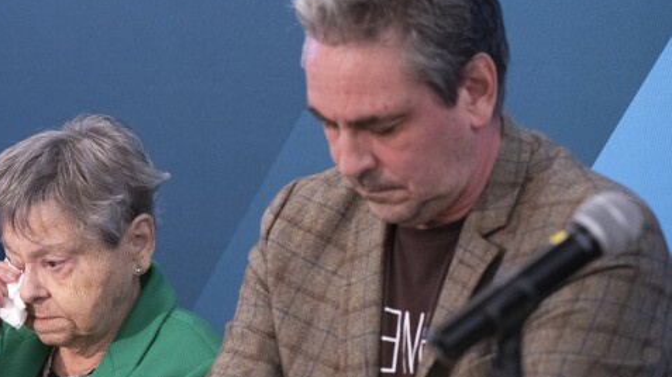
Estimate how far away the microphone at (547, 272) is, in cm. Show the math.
Opposite edges: (429, 340), (638, 203)
Actual size parallel to the image plane ≈ 27.1 cm
Apparent size = √((638 - 429)² + (340 - 203)²) = 250 px
Focal length ≈ 2880 px
Depth = focal length · actual size / apparent size = 2880 · 27.1 / 250 = 312.2 cm
